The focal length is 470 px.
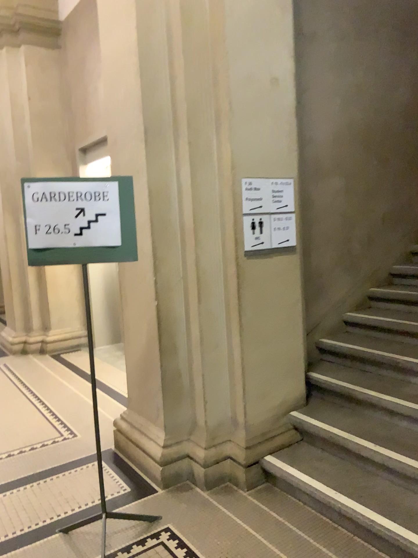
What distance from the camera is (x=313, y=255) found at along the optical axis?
3561 mm

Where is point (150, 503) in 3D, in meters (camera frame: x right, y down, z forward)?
(-0.34, 1.28, 2.65)

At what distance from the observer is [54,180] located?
2.15 m

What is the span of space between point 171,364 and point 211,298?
0.49 metres

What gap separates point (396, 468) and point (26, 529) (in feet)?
6.48

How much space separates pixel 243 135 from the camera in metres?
2.71

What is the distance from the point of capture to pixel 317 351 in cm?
352

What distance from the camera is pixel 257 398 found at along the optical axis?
2.86 metres

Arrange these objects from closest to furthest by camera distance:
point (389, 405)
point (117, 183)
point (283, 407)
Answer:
point (117, 183) → point (389, 405) → point (283, 407)

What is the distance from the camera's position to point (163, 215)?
279 centimetres

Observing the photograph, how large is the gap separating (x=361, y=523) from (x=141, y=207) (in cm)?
207

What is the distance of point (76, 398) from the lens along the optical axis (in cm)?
429

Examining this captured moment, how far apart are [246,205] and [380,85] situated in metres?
2.08

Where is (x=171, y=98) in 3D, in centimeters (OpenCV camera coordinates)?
(-22, -104, 271)

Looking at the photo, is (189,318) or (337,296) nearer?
(189,318)

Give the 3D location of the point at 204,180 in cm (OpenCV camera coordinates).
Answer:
(-3, -56, 272)

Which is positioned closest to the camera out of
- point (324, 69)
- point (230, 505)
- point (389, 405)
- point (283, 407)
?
point (230, 505)

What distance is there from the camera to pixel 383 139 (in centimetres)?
400

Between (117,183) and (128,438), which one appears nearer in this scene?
(117,183)

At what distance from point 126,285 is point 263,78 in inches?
60.6

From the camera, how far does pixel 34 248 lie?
7.03 feet

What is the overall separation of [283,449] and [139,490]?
0.90 m

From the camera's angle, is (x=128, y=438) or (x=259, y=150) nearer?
(x=259, y=150)
